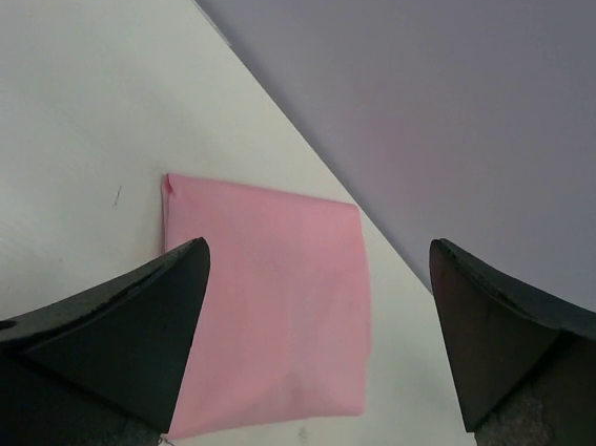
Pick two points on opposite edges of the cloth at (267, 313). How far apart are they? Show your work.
Physical size ≈ 22.5 cm
Edges: (265, 189), (270, 422)
Size in the image = √((270 − 265)² + (422 − 189)²) = 233 px
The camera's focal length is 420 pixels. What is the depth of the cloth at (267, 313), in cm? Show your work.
Depth = focal length × physical size ÷ size in the image = 420 × 22.5 ÷ 233 = 40.6 cm
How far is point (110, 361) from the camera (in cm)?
8.4
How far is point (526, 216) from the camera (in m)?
0.437
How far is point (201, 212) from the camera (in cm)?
36.7
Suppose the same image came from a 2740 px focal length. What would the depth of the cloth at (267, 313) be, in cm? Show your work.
Depth = focal length × physical size ÷ size in the image = 2740 × 22.5 ÷ 233 = 264.6 cm
